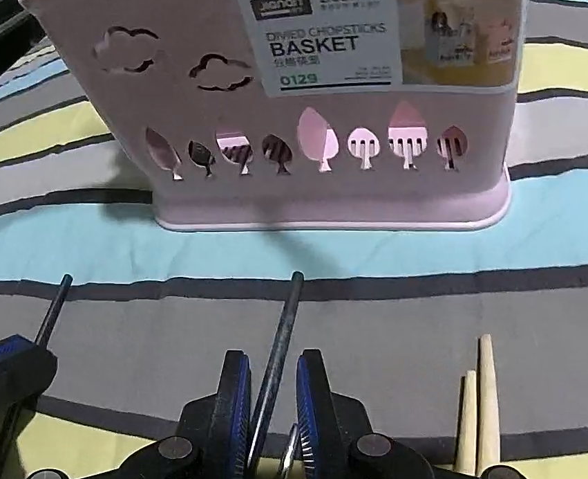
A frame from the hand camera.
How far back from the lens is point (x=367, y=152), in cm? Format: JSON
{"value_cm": 12.7}
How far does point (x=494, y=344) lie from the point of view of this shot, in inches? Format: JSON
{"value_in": 4.4}
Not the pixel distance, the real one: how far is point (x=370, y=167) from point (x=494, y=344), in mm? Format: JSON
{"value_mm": 66}
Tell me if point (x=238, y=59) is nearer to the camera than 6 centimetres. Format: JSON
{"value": false}
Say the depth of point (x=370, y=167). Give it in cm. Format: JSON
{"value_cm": 13.1}
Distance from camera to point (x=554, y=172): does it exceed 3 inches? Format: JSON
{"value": true}
